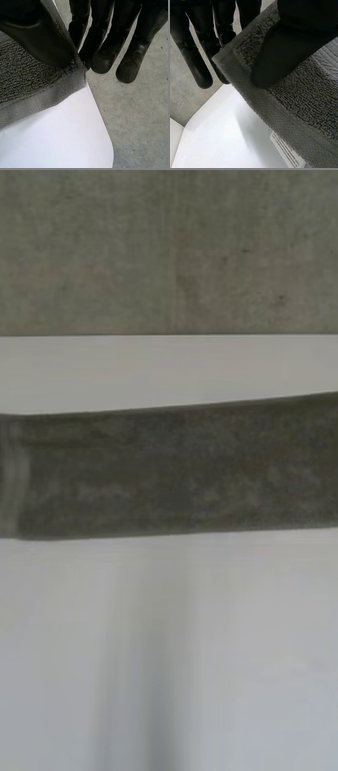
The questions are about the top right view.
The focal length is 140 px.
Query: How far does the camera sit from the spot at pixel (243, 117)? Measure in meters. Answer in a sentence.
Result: Its depth is about 0.242 metres.
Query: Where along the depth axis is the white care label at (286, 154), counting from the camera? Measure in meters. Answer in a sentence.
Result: That's 0.134 metres.
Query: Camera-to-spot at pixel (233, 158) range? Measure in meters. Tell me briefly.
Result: 0.184 metres.
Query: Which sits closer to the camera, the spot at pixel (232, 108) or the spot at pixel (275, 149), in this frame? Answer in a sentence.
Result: The closer one is the spot at pixel (275, 149).
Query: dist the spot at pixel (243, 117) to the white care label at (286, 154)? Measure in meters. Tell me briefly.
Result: Best guess: 0.119 metres.
